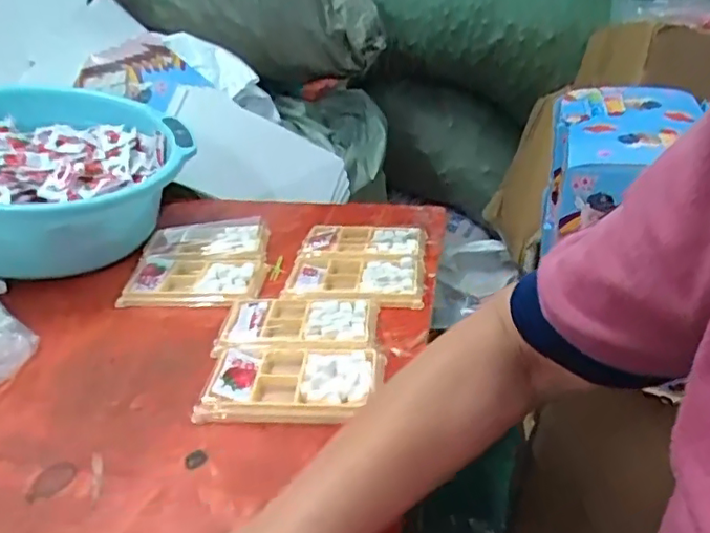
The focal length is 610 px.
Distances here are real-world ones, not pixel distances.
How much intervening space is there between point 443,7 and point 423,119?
8.51 inches

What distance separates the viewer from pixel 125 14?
2.857ft

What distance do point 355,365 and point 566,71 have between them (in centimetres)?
93.9

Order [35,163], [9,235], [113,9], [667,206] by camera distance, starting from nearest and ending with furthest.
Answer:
[667,206], [9,235], [35,163], [113,9]

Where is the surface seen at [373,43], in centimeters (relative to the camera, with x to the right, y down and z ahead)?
(3.1, -37.1, 100.9)

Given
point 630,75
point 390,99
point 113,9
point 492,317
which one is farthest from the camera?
point 390,99

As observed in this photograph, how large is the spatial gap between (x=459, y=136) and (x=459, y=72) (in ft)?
0.476

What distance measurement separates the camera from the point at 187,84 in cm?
82.9

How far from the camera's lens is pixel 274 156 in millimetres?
883

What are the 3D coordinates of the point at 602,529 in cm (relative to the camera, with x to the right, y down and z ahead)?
(27.1, 28.8, 66.4)

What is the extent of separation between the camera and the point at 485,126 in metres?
1.331

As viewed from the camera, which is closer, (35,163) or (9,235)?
(9,235)

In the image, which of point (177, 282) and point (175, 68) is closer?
point (177, 282)

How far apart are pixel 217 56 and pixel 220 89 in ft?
0.174

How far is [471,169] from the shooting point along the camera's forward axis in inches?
54.08

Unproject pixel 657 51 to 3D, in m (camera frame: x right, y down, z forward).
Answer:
(0.449, -0.319, 0.902)

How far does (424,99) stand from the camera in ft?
3.962

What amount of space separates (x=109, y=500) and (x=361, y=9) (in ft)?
2.769

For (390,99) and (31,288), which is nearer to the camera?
(31,288)

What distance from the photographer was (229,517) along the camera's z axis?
36.7cm

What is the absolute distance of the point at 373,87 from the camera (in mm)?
1084

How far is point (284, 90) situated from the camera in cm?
98.3

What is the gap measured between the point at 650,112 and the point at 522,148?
0.415 meters
